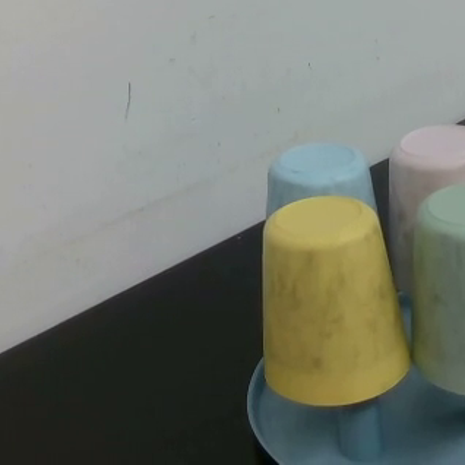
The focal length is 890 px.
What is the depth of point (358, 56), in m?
0.80
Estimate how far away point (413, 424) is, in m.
0.48
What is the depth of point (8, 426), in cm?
52.5
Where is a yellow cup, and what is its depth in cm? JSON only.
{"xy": [337, 351], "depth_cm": 38.7}
